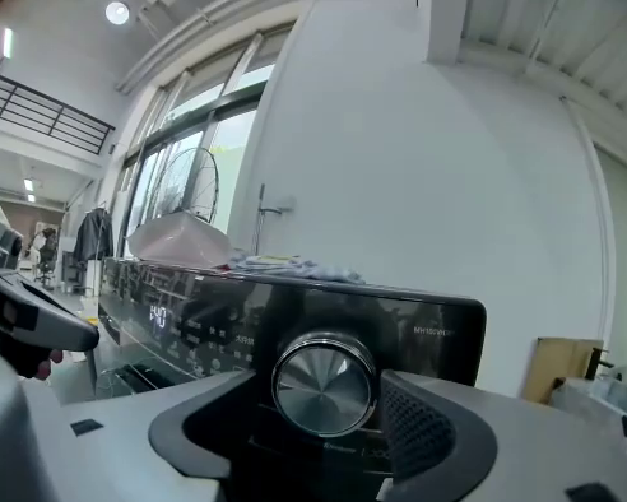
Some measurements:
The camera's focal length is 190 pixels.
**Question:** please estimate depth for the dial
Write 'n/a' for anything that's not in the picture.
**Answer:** ~100mm.

